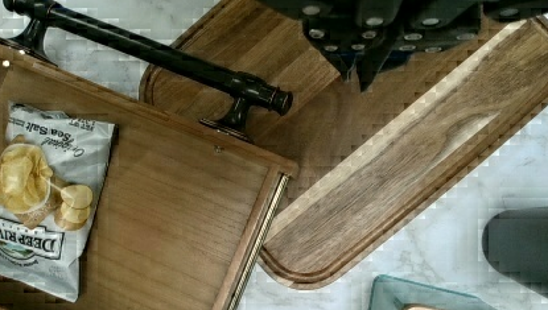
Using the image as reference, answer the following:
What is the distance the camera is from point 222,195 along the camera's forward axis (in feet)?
1.391

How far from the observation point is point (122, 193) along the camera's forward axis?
436 millimetres

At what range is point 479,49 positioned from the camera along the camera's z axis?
423 millimetres

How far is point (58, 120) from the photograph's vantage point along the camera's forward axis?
1.338 feet

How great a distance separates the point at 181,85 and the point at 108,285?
22.7 centimetres

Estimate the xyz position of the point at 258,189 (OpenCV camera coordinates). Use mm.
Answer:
(-16, 35, 421)

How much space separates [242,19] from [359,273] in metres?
0.306

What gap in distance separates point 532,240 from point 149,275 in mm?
354

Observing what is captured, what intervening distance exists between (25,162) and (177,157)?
144 mm

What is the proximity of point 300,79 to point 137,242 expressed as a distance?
245mm

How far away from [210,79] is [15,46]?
0.644 ft

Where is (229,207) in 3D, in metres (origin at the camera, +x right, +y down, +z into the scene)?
(-0.046, 0.055, 0.422)

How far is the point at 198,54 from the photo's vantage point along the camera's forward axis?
18.03 inches

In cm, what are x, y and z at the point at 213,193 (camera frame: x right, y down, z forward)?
(-6.3, 4.0, 42.5)

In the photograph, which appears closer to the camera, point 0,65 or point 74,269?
point 74,269

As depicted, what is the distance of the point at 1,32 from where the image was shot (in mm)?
505

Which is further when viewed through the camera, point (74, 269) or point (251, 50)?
point (251, 50)

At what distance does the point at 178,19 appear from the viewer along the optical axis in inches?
18.59

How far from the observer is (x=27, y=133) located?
40.7 centimetres

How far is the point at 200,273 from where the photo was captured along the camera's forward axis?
1.380 ft

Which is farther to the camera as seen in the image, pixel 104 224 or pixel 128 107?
pixel 104 224
